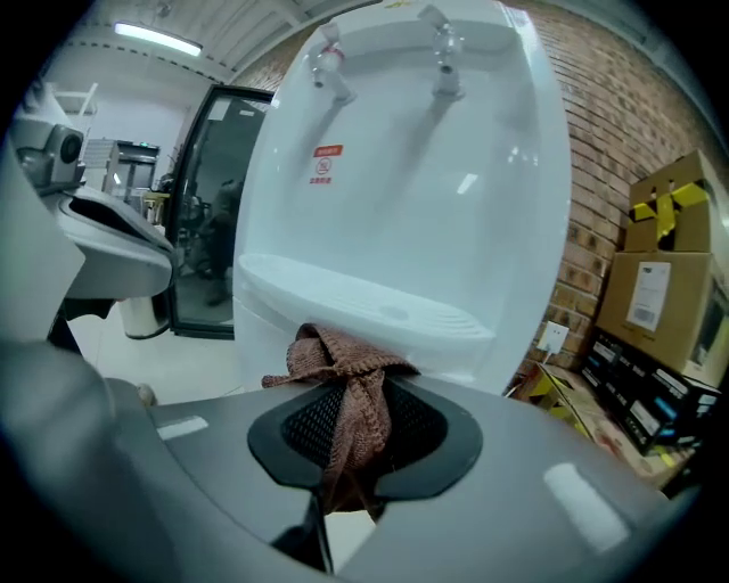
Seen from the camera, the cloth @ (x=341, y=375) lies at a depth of 8.6 centimetres.
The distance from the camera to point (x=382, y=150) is 12.7 centimetres.
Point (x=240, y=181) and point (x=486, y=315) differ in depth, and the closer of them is point (x=486, y=315).
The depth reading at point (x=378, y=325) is 8.5 centimetres.
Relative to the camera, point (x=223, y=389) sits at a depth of 39.7 centimetres.
